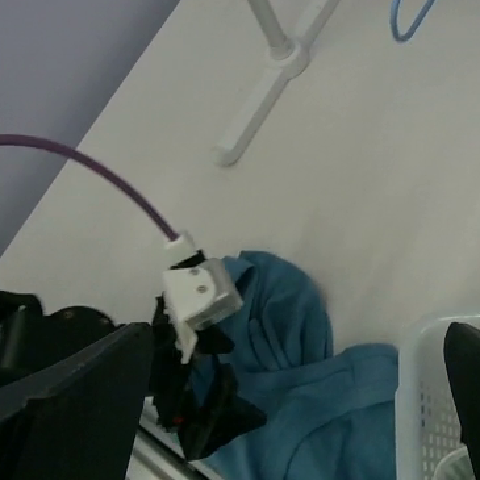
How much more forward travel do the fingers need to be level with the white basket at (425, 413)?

8.7 cm

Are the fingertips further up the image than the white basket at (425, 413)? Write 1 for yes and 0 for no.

1

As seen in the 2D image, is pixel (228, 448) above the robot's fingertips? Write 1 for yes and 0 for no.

0

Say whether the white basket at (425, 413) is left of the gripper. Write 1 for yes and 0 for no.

0

